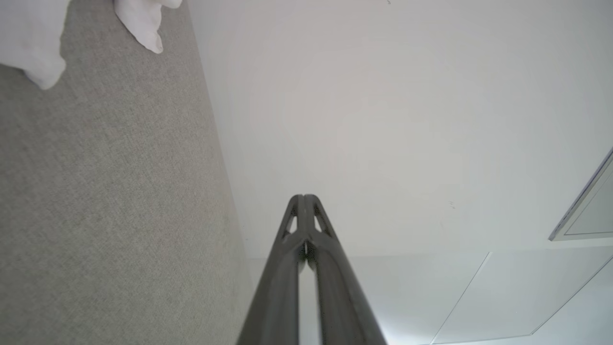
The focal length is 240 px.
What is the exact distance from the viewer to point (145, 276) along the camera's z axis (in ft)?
0.68

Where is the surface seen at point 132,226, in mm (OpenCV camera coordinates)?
(-141, 49, 191)

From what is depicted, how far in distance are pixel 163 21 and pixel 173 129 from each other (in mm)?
111

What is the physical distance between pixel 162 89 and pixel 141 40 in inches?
1.85

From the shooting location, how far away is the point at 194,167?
11.79 inches

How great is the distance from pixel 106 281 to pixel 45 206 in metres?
0.07

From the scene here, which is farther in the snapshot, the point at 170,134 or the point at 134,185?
the point at 170,134

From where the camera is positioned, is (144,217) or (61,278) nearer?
(61,278)

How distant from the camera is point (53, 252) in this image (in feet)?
0.43

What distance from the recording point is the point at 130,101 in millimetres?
194

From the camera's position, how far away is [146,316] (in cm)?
20.5

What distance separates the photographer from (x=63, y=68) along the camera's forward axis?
13.7 centimetres

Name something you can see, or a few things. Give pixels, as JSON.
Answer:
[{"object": "garment", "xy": [33, 48]}]

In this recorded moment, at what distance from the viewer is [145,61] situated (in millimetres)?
212

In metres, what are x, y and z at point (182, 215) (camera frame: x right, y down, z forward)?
(-0.138, 0.056, 0.266)

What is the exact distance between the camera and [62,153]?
0.451 ft

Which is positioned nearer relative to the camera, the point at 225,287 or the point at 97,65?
the point at 97,65

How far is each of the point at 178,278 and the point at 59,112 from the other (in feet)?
0.64
